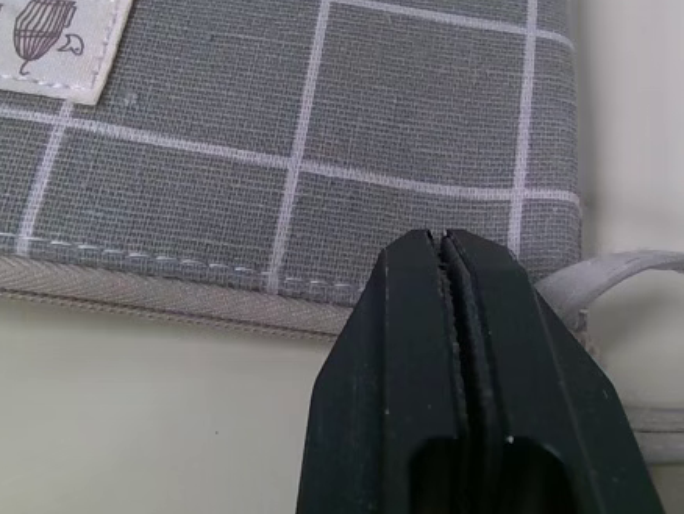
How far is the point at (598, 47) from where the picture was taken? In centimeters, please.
14.1
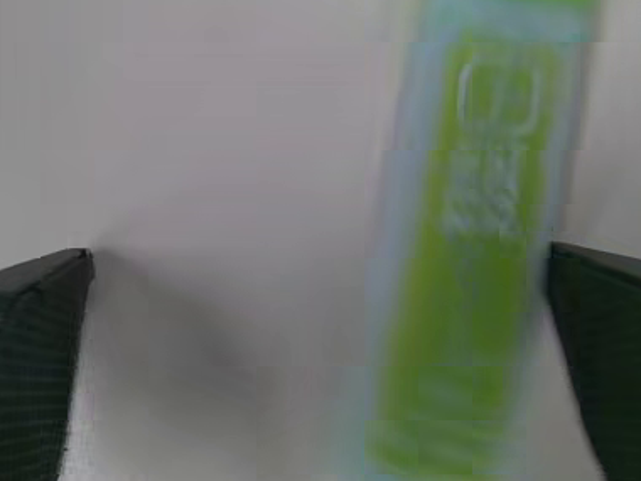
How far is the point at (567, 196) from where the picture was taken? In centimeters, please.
9.9
